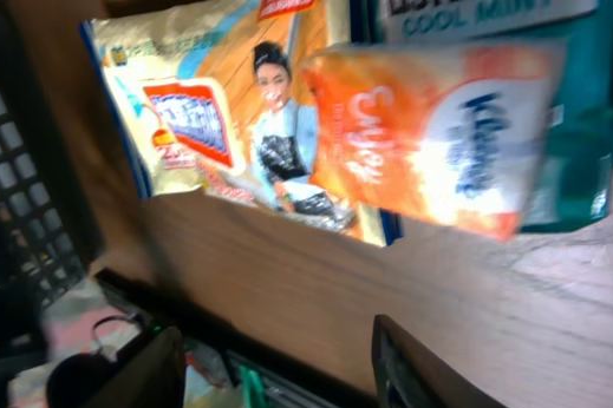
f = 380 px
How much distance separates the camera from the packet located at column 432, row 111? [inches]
Approximately 4.0 in
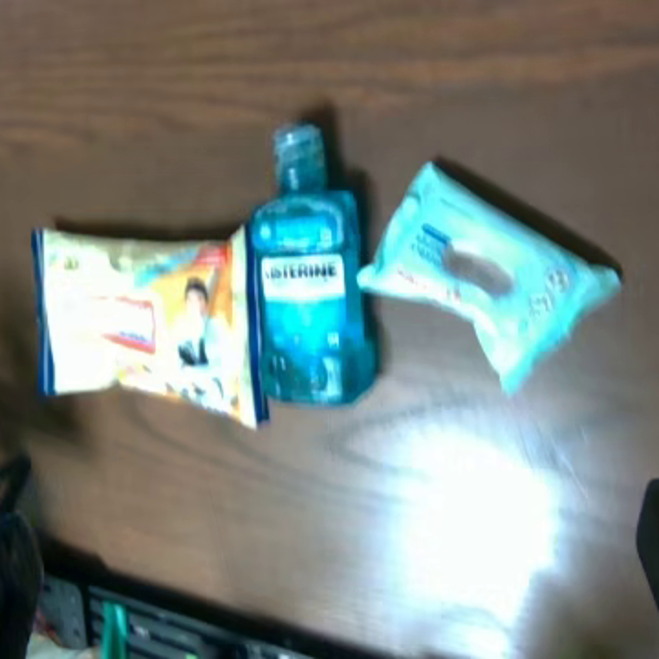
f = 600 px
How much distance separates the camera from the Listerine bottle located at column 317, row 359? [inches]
Approximately 14.7 in
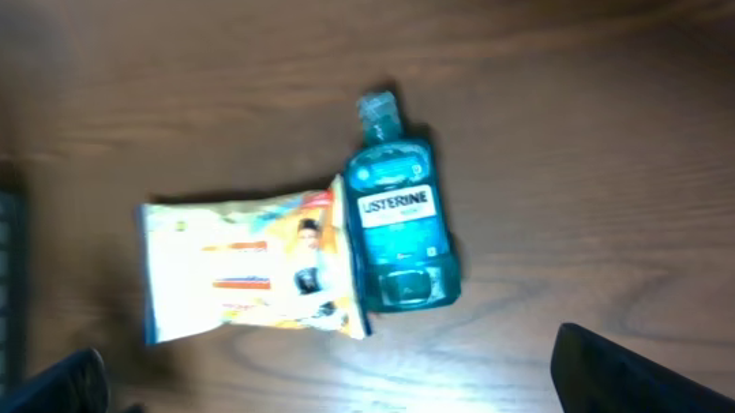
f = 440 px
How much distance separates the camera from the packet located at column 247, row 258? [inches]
Approximately 14.6 in
